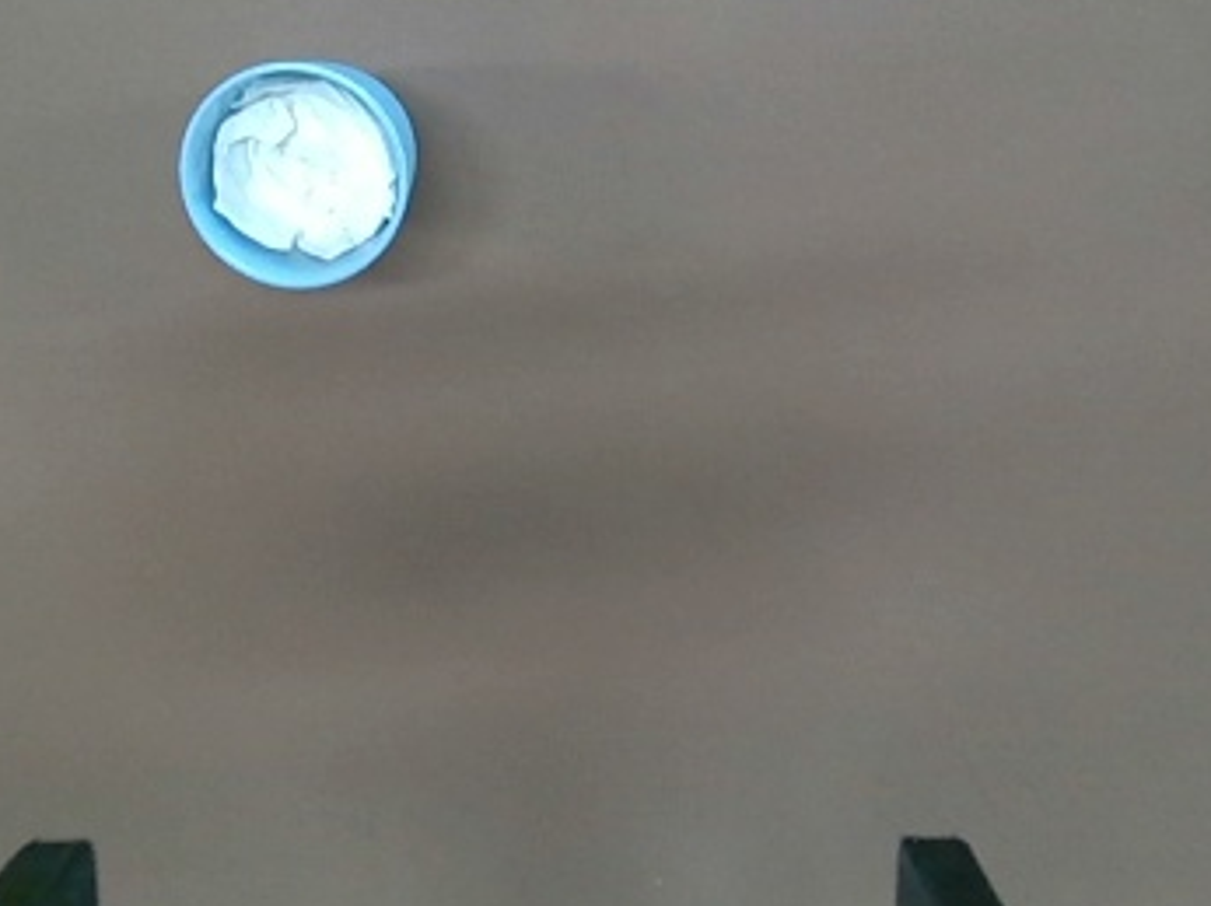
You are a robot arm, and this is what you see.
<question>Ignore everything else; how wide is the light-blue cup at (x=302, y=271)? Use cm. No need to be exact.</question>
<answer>8 centimetres, roughly.</answer>
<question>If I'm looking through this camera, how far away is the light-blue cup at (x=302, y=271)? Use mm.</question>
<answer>484 millimetres, roughly.</answer>
